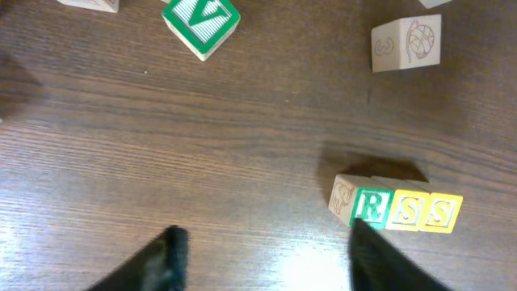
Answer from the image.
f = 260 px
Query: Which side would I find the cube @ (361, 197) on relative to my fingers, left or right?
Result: right
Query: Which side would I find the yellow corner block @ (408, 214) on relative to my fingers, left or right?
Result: right
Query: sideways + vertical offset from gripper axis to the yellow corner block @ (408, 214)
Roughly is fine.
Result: right 11 centimeters and down 6 centimeters
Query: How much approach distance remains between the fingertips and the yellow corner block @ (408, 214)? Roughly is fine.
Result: about 8 centimeters
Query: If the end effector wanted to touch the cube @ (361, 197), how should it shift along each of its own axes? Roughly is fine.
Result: right 7 centimeters, down 4 centimeters and forward 7 centimeters
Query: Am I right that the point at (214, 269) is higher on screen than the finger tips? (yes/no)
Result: no
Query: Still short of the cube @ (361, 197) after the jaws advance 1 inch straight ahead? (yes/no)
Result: yes
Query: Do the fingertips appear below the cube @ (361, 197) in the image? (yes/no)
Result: yes
